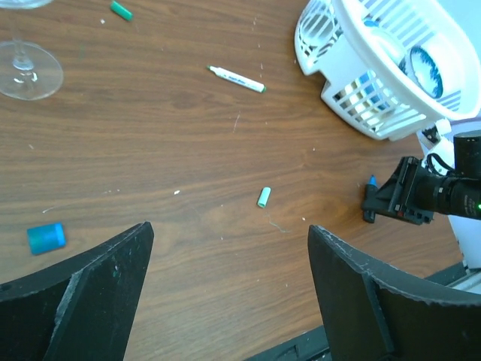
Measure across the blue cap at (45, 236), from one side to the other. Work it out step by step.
Real size: about 2.8 cm
Opposite edges: (43, 225), (49, 251)
Size in the image = sqrt((49 - 43)^2 + (251 - 225)^2) = 27 px
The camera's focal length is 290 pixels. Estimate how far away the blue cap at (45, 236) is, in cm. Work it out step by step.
Depth = focal length * real size / size in the image = 290 * 2.8 / 27 = 30.1 cm
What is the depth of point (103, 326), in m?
0.095
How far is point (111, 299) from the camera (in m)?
0.101
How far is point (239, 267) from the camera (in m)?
0.405
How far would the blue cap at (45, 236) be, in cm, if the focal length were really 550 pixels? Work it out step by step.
Depth = focal length * real size / size in the image = 550 * 2.8 / 27 = 57.0 cm
